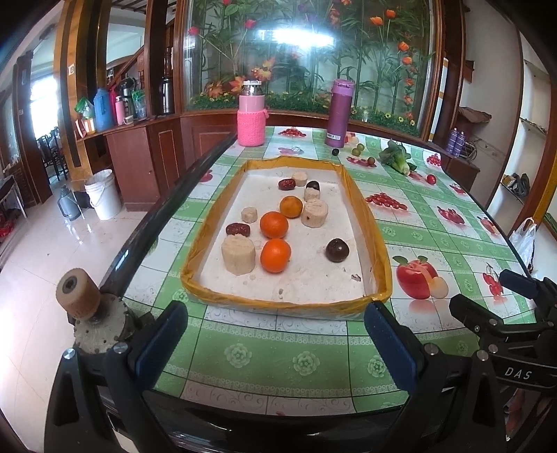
If an editor dragged the two together until they overlapped, respecting occlusion by depth, which of the orange at (275, 253) or the purple flask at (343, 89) would stay fully visible?

the orange

If a robot cleared objects in order of distance from the camera, nearest first, would the purple flask be cleared before the orange at (275, 253)?

no

